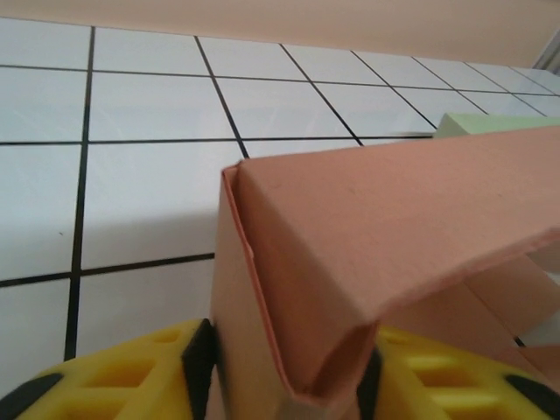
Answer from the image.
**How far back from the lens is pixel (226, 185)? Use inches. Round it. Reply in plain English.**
Pixel (226, 185) sits about 3 inches away.

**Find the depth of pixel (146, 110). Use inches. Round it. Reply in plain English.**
I'd estimate 10 inches.

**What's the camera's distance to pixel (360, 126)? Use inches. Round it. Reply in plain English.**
About 12 inches from the camera.

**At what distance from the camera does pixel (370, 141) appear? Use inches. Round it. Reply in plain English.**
Its depth is about 11 inches.

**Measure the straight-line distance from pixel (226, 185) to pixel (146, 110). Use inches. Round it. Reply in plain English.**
Just about 8 inches.

